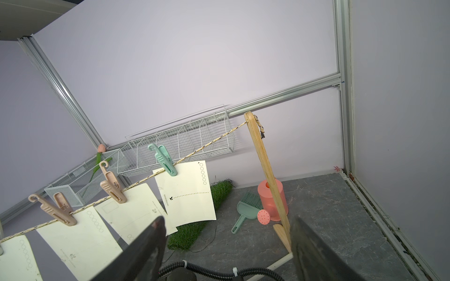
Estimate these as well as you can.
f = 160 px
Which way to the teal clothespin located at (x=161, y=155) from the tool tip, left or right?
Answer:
From what I can see, left.
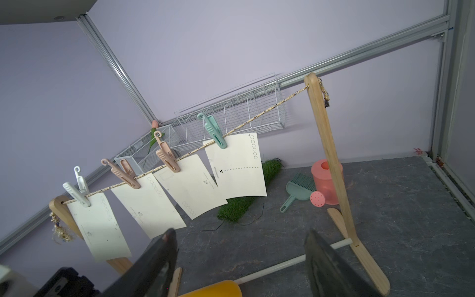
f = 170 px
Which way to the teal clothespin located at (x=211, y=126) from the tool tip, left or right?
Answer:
From what I can see, left.
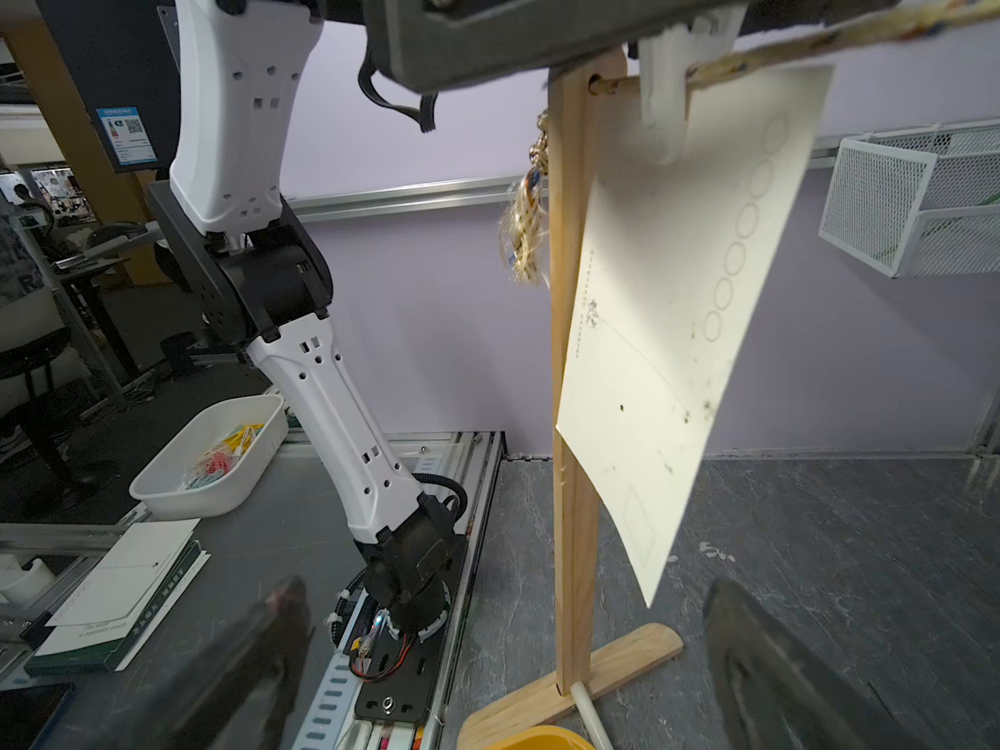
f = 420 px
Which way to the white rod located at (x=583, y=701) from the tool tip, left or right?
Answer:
From what I can see, right.
